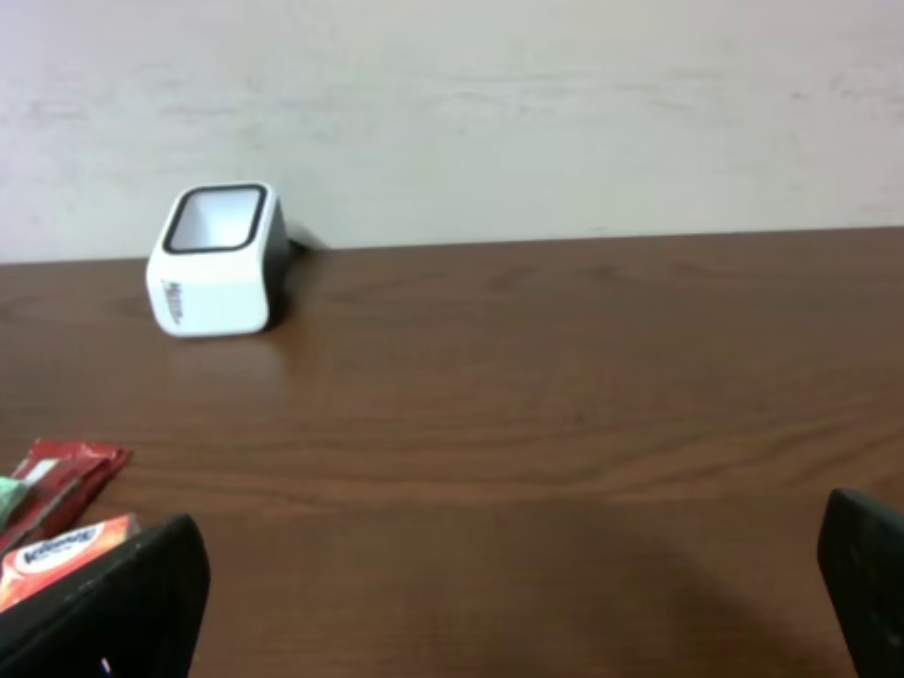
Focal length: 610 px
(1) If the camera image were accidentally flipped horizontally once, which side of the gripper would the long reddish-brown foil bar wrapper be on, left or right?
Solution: right
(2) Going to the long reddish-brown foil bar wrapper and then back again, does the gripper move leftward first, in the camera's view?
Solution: yes
